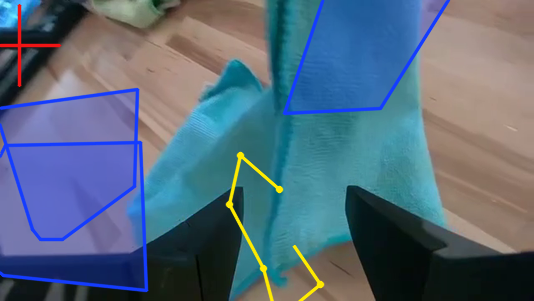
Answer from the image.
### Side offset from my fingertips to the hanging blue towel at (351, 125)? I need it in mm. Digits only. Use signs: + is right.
40

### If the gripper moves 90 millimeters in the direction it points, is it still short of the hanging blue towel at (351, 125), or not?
no

